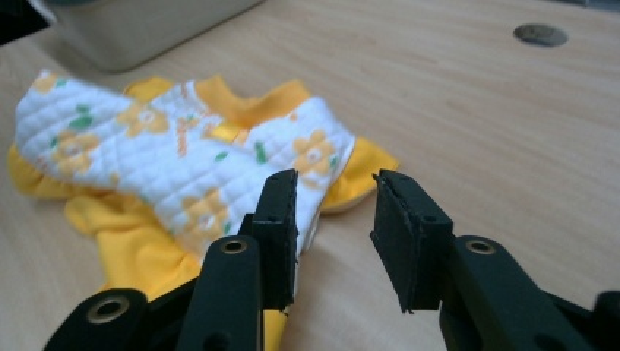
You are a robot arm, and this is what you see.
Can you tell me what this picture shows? A black two-fingered gripper is held open over a light wooden surface, where a crumpled yellow and white floral garment lies near a pale container.
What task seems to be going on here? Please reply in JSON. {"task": "handling a piece of clothing, possibly to pick it up or fold it"}
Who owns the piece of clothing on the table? I can't tell from the photo who owns it.
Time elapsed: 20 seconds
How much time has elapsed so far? 20 seconds have elapsed.
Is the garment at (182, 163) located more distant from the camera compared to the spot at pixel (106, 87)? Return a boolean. False
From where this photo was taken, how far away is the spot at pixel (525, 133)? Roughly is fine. 24 cm.
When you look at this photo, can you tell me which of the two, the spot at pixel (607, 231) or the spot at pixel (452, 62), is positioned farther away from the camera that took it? The spot at pixel (452, 62).
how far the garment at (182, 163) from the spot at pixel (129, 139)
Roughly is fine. 4 cm.
